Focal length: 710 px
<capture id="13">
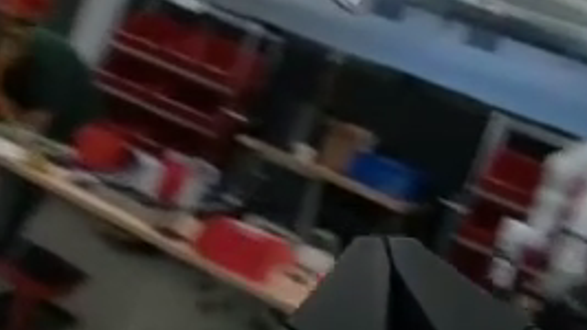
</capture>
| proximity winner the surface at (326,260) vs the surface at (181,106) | the surface at (326,260) |
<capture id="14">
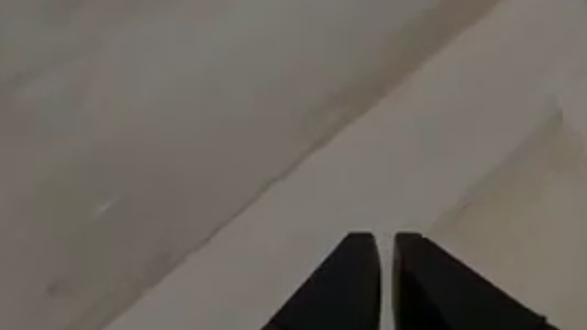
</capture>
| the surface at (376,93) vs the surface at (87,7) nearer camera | the surface at (87,7) |
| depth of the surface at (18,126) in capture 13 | 2.96 m |
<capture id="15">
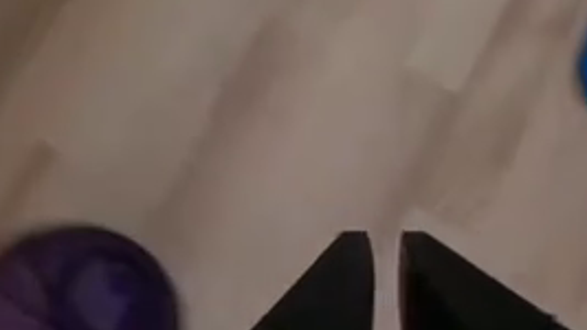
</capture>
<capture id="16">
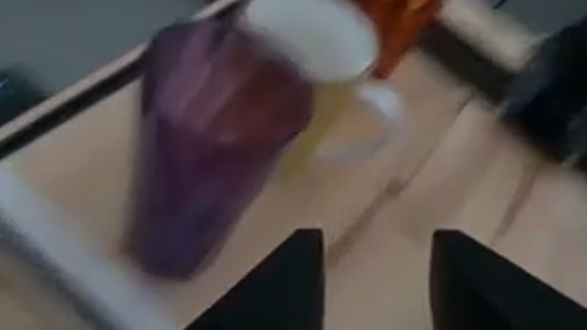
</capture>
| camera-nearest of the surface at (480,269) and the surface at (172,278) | the surface at (480,269) |
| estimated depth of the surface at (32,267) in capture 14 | 0.20 m |
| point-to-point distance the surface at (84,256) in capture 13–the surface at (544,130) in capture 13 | 2.75 m |
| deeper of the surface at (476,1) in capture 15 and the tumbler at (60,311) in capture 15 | the surface at (476,1) in capture 15 |
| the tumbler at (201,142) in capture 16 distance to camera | 0.35 m |
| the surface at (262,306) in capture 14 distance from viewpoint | 0.23 m |
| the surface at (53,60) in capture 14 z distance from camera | 0.20 m |
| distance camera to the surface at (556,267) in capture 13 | 2.28 m |
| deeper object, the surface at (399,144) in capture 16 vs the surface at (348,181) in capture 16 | the surface at (399,144) in capture 16 |
